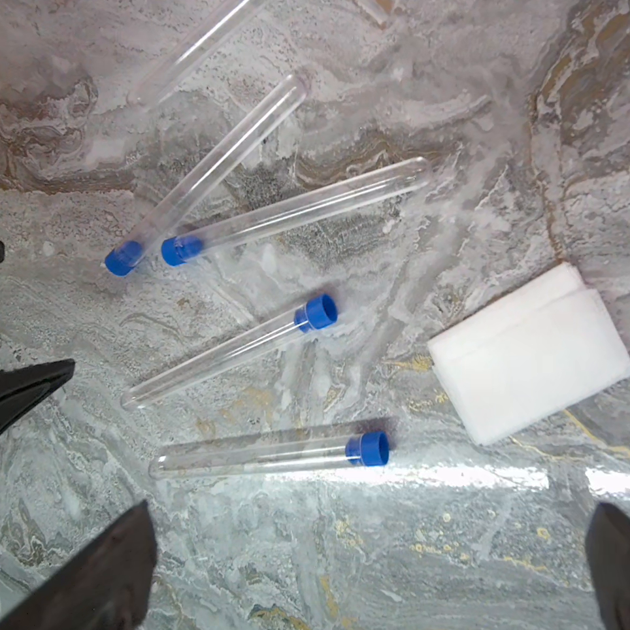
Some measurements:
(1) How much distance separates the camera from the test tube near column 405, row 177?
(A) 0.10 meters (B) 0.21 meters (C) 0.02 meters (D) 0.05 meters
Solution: B
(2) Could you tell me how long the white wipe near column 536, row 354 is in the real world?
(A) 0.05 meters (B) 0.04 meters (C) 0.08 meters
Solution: C
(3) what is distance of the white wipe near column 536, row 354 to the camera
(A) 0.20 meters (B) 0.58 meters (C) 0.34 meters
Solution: A
